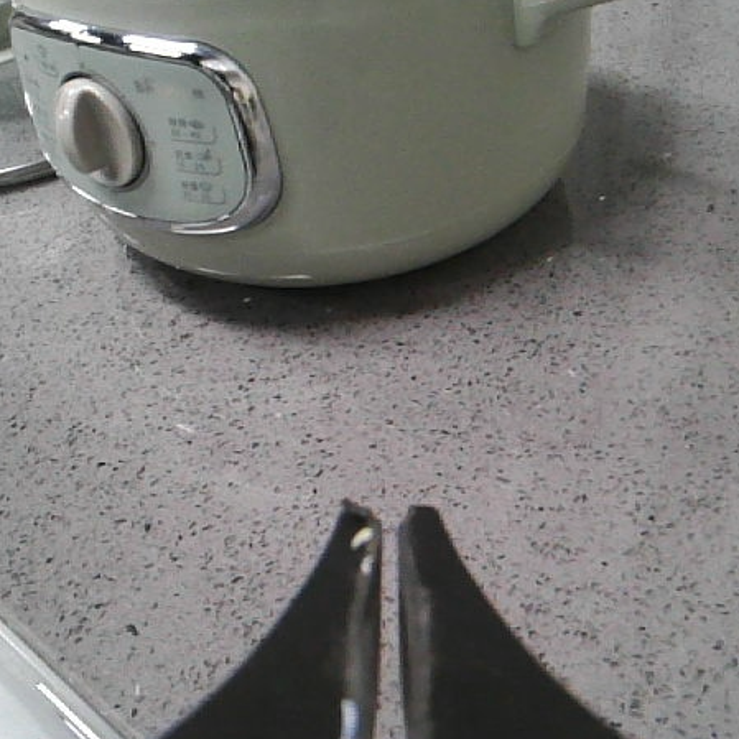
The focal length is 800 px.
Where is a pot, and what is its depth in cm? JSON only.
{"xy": [300, 124], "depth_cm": 26.6}
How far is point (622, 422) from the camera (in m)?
0.28
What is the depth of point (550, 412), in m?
0.28
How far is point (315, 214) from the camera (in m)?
0.29
